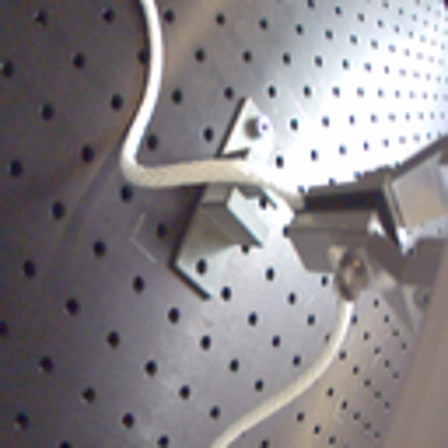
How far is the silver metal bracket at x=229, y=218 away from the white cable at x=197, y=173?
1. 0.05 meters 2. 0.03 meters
1
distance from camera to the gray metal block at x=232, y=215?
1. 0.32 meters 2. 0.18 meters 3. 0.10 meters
2
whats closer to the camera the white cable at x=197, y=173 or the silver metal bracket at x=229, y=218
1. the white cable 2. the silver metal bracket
1
